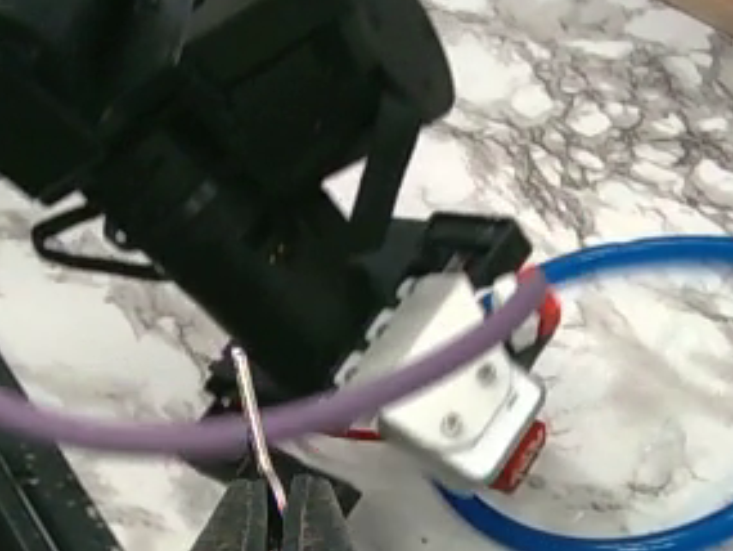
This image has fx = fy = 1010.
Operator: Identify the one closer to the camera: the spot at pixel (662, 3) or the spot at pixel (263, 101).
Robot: spot at pixel (263, 101)
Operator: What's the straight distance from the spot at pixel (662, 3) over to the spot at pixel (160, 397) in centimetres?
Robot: 41
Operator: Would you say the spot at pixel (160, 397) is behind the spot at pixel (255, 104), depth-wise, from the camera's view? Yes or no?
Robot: yes
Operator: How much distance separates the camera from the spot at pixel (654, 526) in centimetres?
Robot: 43
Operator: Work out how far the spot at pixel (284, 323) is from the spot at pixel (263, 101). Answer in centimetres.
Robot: 9
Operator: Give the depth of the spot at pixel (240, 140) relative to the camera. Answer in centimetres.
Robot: 31
